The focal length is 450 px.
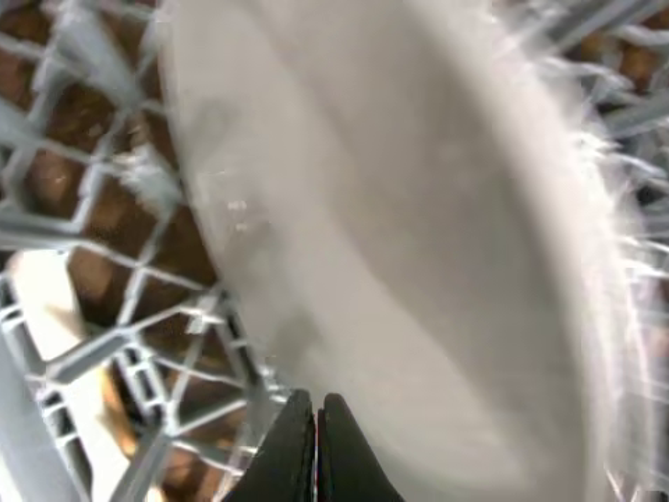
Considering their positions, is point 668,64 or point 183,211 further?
point 668,64

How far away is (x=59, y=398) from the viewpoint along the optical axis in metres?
0.21

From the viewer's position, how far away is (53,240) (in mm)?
200

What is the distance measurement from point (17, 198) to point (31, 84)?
0.06 metres

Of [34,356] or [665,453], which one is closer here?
[34,356]

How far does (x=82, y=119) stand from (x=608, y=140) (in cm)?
28.0

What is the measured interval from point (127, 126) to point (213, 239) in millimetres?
73

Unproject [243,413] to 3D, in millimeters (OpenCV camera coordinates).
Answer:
(-46, 82, 226)

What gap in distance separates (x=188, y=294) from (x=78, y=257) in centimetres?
5.5

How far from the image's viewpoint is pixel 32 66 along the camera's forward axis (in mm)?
212

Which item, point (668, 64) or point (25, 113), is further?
point (668, 64)

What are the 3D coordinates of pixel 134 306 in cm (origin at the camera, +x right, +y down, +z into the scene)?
(-9.8, 2.7, 21.7)

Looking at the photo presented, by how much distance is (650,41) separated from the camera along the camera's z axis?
267mm

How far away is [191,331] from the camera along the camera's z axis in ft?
0.73

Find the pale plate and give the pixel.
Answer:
(397, 237)

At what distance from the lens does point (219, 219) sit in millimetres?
200

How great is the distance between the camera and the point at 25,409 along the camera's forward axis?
195 millimetres

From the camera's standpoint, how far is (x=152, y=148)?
21.8 centimetres
